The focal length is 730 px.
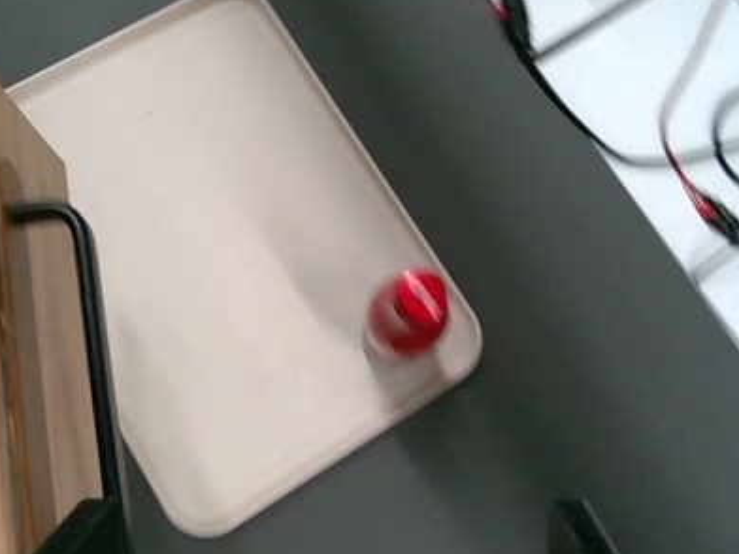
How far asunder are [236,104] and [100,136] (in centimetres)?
11.2

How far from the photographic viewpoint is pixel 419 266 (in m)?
0.58

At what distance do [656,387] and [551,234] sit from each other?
0.15 m

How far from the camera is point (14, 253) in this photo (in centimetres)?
24.9

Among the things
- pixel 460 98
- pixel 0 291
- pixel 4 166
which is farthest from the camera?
pixel 460 98

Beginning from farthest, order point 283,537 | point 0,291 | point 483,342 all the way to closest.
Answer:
1. point 483,342
2. point 283,537
3. point 0,291

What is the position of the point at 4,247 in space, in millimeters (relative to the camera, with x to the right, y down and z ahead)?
(-122, -10, 243)

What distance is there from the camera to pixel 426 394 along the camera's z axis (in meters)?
0.56

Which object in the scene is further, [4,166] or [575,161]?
[575,161]

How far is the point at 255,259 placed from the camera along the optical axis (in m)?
0.57

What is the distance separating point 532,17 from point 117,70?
35.7 centimetres

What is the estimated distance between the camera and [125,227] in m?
0.57

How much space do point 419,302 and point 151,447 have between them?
0.27 m

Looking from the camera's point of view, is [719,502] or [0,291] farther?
[719,502]

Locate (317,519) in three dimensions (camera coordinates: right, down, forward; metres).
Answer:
(-0.038, 0.179, 0.541)

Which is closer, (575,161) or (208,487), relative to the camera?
(208,487)

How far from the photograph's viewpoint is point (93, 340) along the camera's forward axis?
0.832ft

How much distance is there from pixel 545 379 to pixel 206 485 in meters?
0.27

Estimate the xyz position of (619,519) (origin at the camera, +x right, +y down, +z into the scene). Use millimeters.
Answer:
(190, 185, 554)

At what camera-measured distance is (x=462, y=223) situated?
1.936ft

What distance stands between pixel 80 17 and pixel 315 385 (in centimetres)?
36.5

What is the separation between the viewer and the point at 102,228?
1.870 ft

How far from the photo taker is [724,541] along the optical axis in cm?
55.5
